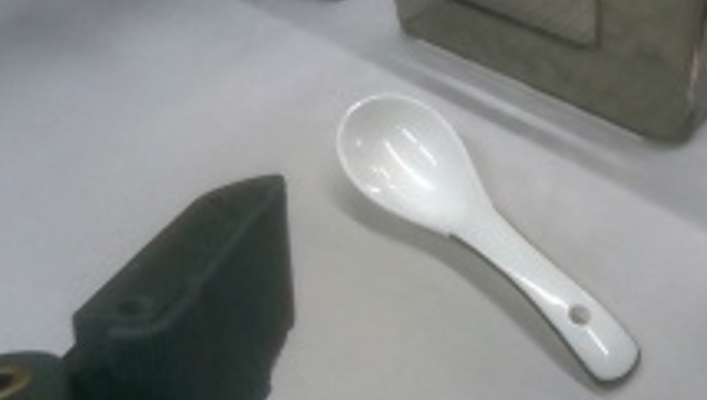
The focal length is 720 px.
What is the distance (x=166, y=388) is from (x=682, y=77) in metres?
0.21

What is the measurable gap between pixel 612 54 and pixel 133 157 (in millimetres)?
196

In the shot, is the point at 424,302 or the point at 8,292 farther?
the point at 8,292

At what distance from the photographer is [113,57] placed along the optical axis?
0.37m

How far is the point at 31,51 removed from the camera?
395mm

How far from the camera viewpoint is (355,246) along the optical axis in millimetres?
252

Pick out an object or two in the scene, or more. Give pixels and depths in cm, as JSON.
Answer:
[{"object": "white spoon", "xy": [437, 183], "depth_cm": 25.8}]

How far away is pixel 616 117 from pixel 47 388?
233mm

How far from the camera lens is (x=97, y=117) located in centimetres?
33.9

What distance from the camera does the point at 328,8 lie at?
0.37m

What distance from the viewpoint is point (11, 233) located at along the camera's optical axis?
0.30 m

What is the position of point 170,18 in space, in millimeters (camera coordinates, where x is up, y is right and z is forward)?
(96, -94, 393)

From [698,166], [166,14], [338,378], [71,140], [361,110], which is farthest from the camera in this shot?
[166,14]

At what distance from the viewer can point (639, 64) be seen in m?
0.23

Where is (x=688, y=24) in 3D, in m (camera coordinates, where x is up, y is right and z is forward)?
(0.055, 0.106, 0.211)

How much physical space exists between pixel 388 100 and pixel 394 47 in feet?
0.23

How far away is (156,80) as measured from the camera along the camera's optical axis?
0.35m

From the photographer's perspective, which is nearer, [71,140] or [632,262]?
[632,262]
